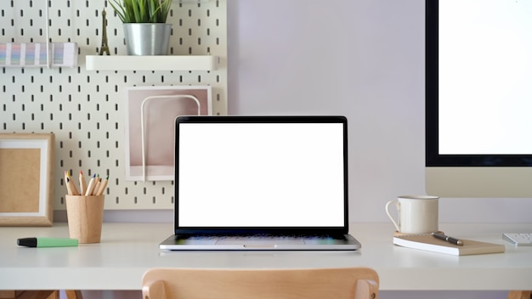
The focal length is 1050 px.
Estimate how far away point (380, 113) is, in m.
2.063
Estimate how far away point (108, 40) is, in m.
2.051
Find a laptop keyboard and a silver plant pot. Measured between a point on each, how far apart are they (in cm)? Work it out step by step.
Laptop keyboard: at (265, 236), depth: about 182.6 cm
Silver plant pot: at (147, 38), depth: about 196.1 cm
Offset in the image plane: about 42.2 cm
Depth offset = 196.1 - 182.6 = 13.5 cm
Total distance = sqrt(offset in the image plane^2 + depth offset^2) = sqrt(42.2^2 + 13.5^2) = 44.3 cm
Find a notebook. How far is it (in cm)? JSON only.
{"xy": [261, 184], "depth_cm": 185.0}
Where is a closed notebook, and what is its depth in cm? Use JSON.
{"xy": [446, 245], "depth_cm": 170.7}
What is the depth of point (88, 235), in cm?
179.7
